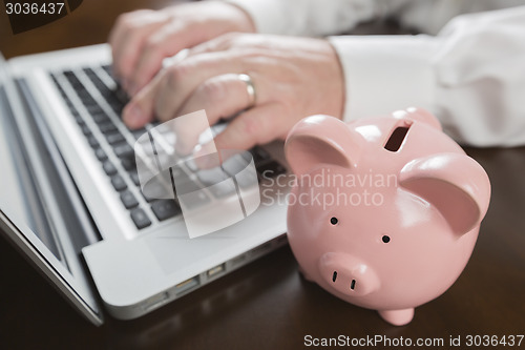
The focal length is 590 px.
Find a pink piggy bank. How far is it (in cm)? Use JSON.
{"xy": [383, 209], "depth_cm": 31.8}
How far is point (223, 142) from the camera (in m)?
0.44
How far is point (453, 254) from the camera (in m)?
0.33
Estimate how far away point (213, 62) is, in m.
0.48
